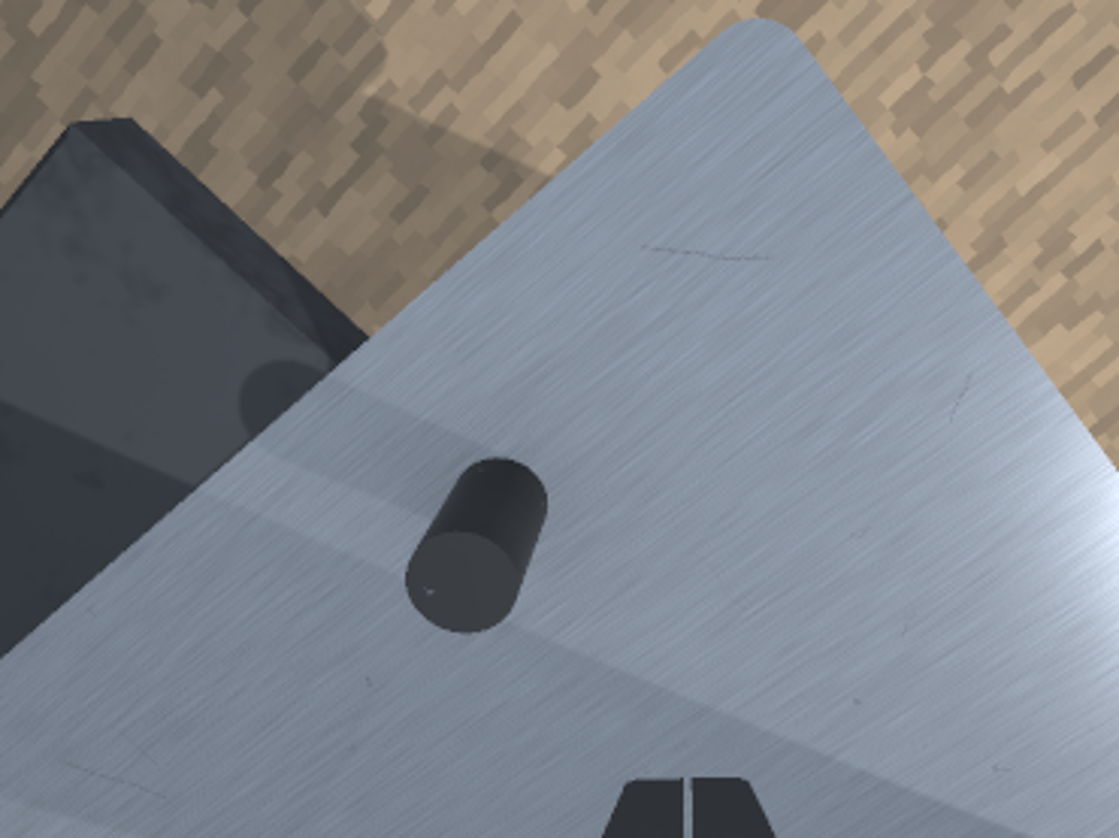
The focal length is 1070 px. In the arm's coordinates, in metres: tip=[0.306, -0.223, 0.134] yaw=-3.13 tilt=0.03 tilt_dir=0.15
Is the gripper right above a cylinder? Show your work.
Cylinder: pixel (479, 546)
Going straight down, the gripper lands at: (697, 422)
Error right in the picture ≈ -0.042 m
Error up in the picture ≈ -0.012 m
Picture right, in the arm's axes = (cos(yaw), sin(yaw)) = (cos(-3.13), sin(-3.13)) = (-1.000, -0.012)
Picture up, in the arm's axes = (-sin(yaw), cos(yaw)) = (0.012, -1.000)
Move = error right × picture right + error up × picture up = -0.042 × (-1.000, -0.012) + (-0.012) × (0.012, -1.000) = (0.042, 0.013) m
Target = tip + move = (0.306, -0.223) + (0.042, 0.013) = (0.348, -0.210) m
Distance to move = √(0.042² + 0.013²) = 0.044 m
Lined up (within 0.02 m)? 0.044 ≥ 0.02, so no
